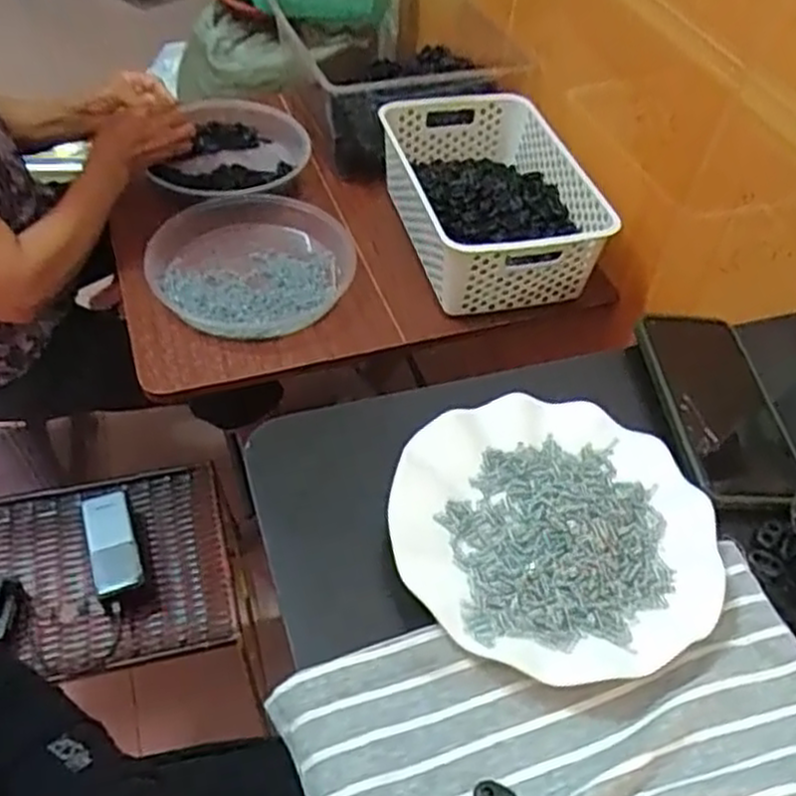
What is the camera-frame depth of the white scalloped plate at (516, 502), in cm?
44.4
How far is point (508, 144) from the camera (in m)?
0.893
